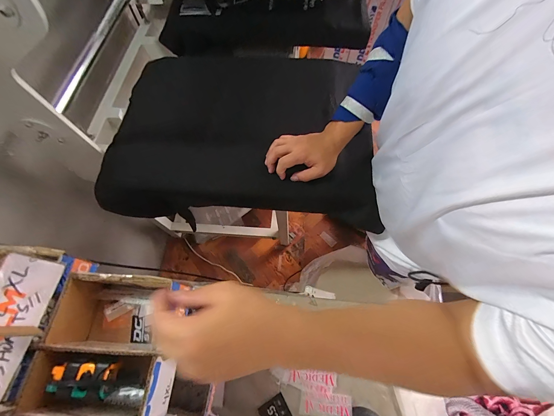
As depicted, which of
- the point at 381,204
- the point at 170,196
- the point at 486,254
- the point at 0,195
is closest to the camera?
the point at 486,254

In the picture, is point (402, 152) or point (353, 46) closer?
point (402, 152)

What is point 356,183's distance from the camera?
49.2 cm

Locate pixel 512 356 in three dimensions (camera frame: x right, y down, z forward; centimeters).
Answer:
(19.4, 12.2, 20.4)

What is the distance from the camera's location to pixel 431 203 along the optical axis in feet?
0.85

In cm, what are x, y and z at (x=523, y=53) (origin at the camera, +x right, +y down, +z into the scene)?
(15.9, -9.9, 15.9)

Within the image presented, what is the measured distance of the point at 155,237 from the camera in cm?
126.3

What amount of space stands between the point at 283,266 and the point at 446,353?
1125mm

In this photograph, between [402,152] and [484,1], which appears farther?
[402,152]

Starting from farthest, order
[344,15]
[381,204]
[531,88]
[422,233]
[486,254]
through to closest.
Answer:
1. [344,15]
2. [381,204]
3. [422,233]
4. [486,254]
5. [531,88]

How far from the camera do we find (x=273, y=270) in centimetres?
135.3

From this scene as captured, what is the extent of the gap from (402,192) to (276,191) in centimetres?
24.2

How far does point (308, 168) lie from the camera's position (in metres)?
0.48

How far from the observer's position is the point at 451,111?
0.22 meters

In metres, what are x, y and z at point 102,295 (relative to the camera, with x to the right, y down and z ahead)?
(-0.266, 0.134, 0.375)

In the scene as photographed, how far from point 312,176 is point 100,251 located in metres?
1.07

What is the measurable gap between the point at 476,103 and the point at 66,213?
102.6cm

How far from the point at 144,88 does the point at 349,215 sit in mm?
647

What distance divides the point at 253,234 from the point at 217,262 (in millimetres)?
300

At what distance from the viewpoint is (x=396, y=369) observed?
0.24 meters

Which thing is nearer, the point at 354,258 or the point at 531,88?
the point at 531,88

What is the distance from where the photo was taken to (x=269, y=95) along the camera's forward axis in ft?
2.17

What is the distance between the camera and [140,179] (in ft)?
1.92
